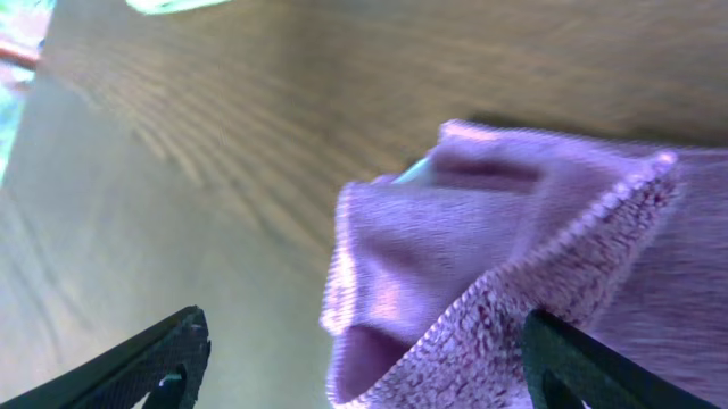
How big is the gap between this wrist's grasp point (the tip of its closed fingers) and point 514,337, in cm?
4.1

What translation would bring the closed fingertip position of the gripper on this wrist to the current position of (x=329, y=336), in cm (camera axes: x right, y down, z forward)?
(-1.6, 3.5, 9.7)

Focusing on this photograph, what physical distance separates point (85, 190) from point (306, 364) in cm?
34.7

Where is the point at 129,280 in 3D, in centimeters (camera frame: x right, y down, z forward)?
(-20.0, 6.7, 31.7)

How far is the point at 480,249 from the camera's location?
0.130 m

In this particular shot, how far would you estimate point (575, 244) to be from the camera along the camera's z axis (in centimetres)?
10.1

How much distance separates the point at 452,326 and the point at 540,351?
0.071 feet

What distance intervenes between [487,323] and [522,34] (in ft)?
0.412

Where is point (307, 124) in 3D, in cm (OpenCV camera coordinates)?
(-3.2, -4.7, 22.1)

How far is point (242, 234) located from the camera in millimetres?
241

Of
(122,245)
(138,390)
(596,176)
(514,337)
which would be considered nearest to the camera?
(138,390)

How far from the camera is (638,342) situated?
0.391ft

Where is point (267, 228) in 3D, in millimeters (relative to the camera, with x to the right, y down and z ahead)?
(-57, 16, 229)

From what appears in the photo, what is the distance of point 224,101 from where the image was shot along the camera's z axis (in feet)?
0.893

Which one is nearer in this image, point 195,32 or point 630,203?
point 630,203

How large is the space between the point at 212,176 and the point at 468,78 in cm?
19.0

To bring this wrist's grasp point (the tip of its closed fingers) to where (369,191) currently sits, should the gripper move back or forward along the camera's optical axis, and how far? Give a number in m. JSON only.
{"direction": "forward", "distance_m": 0.057}

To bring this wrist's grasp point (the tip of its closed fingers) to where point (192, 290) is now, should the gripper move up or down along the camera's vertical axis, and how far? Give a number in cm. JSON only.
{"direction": "down", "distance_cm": 2.8}

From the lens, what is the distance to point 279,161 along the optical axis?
9.08 inches

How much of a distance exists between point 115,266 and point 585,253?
373 millimetres

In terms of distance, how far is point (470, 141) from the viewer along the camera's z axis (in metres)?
0.153

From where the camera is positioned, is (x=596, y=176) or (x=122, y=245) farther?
(x=122, y=245)

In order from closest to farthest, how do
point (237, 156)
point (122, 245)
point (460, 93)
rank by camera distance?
1. point (460, 93)
2. point (237, 156)
3. point (122, 245)

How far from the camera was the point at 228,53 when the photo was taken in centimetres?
27.8

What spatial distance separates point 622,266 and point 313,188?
0.150 meters

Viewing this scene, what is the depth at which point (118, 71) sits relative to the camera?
1.270ft

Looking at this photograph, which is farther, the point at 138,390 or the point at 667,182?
the point at 667,182
